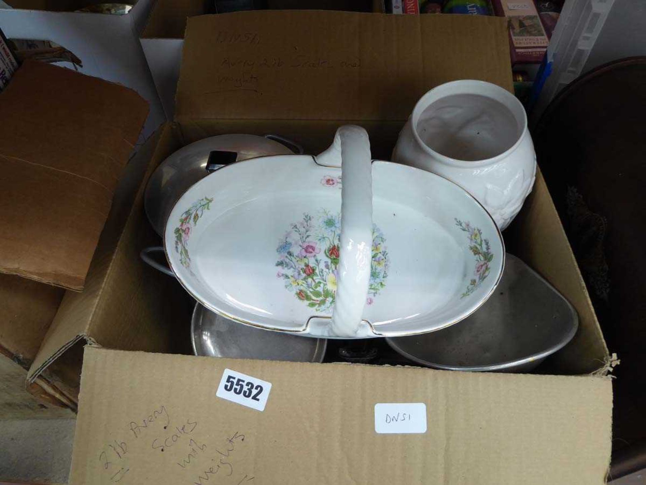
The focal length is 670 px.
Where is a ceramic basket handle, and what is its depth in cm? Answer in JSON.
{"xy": [352, 226], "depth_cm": 45.5}
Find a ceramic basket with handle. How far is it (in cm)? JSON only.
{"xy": [334, 244], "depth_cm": 62.3}
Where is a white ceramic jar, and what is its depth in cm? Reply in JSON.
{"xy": [473, 143], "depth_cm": 63.8}
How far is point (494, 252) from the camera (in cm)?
57.3
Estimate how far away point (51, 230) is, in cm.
54.6
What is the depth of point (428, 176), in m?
0.598
